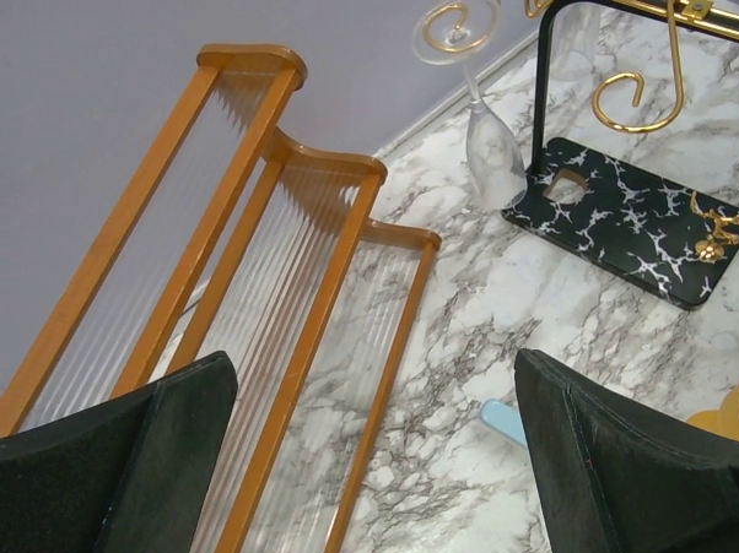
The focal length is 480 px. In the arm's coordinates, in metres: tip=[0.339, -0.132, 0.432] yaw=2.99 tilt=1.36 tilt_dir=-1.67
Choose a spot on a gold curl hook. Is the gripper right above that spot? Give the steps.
Gold curl hook: pixel (437, 43)
Going straight down, the gripper lands at: (476, 493)
Gap right in the picture ≈ 0.018 m, ignoring height (the point only appears left of the landing spot because of the viewpoint)
Gap up in the picture ≈ 0.292 m
Picture right, in the arm's axes = (cos(yaw), sin(yaw)) = (cos(2.99), sin(2.99)) = (-0.989, 0.151)
Picture up, in the arm's axes = (-sin(yaw), cos(yaw)) = (-0.151, -0.989)
Move = gap right · picture right + gap up · picture up = 0.018 · (-0.989, 0.151) + 0.292 · (-0.151, -0.989) = (-0.062, -0.286) m
Target = tip + move = (0.339, -0.132) + (-0.062, -0.286) = (0.277, -0.418) m
Distance to move = √((-0.062)² + (-0.286)²) = 0.293 m
Lined up (within 0.02 m)? 0.293 ≥ 0.02, so no
